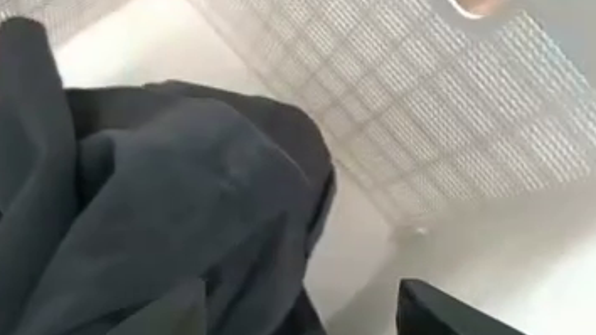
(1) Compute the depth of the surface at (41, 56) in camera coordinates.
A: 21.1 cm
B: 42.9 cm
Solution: A
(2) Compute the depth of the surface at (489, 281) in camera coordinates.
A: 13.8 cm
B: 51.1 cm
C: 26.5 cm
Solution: C
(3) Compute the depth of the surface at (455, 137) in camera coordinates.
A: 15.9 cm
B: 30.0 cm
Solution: B
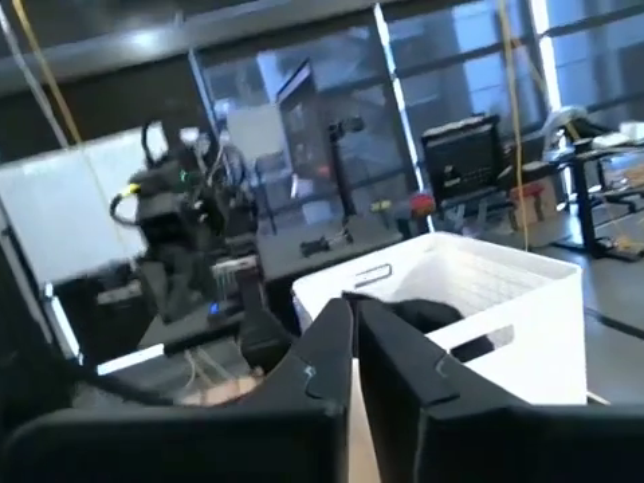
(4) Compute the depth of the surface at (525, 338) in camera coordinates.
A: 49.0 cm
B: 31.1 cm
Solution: A
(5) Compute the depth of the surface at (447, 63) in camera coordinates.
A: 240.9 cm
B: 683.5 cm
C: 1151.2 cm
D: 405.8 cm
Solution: D
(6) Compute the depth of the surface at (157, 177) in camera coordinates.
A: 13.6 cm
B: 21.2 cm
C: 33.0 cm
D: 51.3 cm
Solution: D
